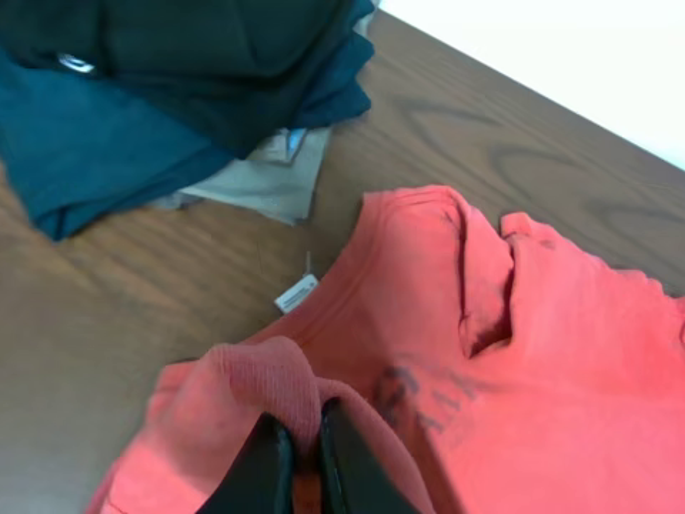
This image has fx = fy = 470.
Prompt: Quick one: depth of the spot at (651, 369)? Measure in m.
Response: about 0.365 m

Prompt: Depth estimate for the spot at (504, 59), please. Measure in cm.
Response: about 44.9 cm

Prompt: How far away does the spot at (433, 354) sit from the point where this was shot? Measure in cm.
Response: about 31.6 cm

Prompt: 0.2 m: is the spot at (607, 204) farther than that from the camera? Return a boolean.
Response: true

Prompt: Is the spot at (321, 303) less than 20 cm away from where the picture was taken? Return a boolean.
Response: false

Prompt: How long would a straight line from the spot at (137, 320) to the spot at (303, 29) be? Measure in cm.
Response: about 18.6 cm

